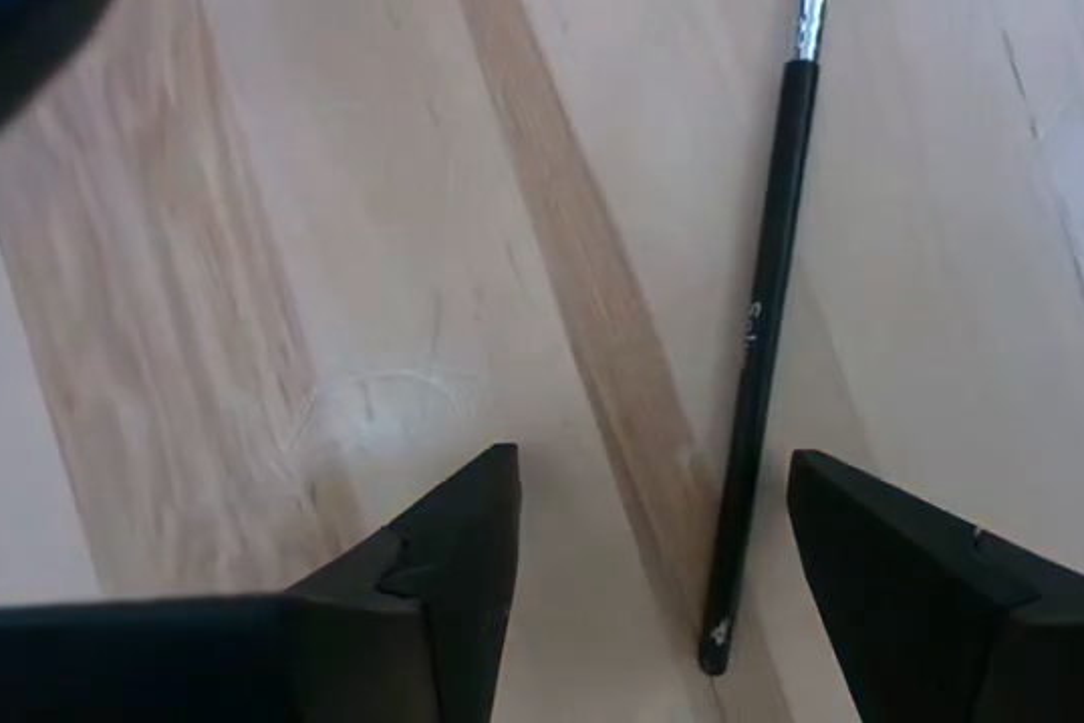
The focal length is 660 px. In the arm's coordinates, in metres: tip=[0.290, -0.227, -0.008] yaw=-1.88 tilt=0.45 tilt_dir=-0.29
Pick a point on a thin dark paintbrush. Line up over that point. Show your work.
Thin dark paintbrush: at (762, 331)
Spot straight below the gripper: (669, 479)
Gap right in the image ≈ 0.016 m
Gap up in the image ≈ 0.025 m
Image right, in the arm's axes = (cos(yaw), sin(yaw)) = (cos(-1.88), sin(-1.88)) = (-0.304, -0.953)
Image up, in the arm's axes = (-sin(yaw), cos(yaw)) = (0.953, -0.304)
Move = gap right × image right + gap up × image up = 0.016 × (-0.304, -0.953) + 0.025 × (0.953, -0.304) = (0.019, -0.023) m
Target = tip + move = (0.290, -0.227) + (0.019, -0.023) = (0.309, -0.250) m
Distance to move = √(0.019² + (-0.023)²) = 0.030 m
Already lined up (within 0.02 m)? 0.030 ≥ 0.02, so no
